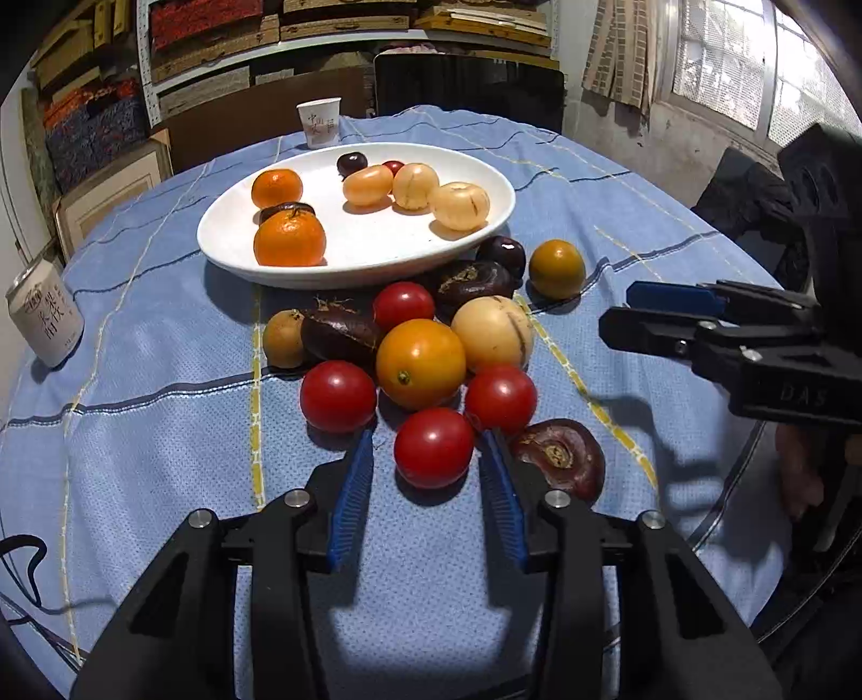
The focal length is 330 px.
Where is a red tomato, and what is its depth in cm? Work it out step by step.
Position in the image: (435, 441)
Endpoints: (433, 407), (433, 488)
Apparent size = 488 - 407 = 81 px
Physical size ≈ 2.9 cm
Depth = focal length × physical size / apparent size = 330 × 2.9 / 81 = 11.8 cm
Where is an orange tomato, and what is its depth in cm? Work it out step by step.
Position in the image: (420, 356)
Endpoints: (378, 381), (461, 345)
Apparent size = √((461 - 378)² + (381 - 345)²) = 90 px
Physical size ≈ 3.6 cm
Depth = focal length × physical size / apparent size = 330 × 3.6 / 90 = 13.2 cm
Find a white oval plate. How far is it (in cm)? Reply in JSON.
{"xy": [378, 246], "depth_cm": 22.1}
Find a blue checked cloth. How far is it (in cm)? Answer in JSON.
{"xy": [423, 616], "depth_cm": 8.9}
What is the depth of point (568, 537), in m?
0.060
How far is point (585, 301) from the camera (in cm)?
19.5
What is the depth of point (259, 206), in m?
0.240
